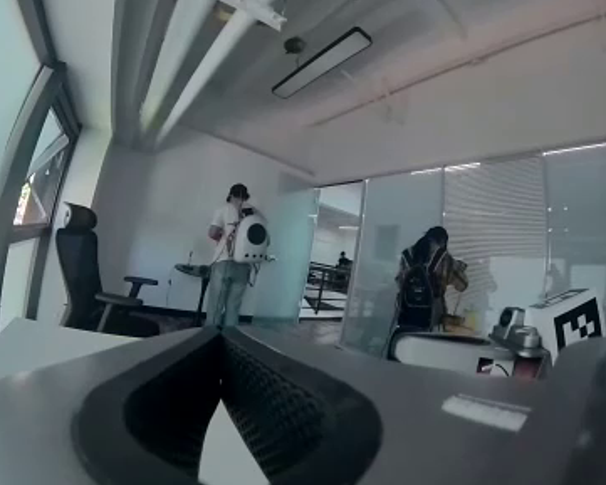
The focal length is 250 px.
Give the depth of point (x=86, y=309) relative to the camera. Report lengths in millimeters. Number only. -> 1081
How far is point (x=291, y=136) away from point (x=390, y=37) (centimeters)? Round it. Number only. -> 204
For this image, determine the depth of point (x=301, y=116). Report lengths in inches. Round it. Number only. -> 152
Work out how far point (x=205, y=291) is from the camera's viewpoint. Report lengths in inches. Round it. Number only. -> 113
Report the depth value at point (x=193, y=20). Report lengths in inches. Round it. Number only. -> 29
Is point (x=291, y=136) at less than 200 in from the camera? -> yes
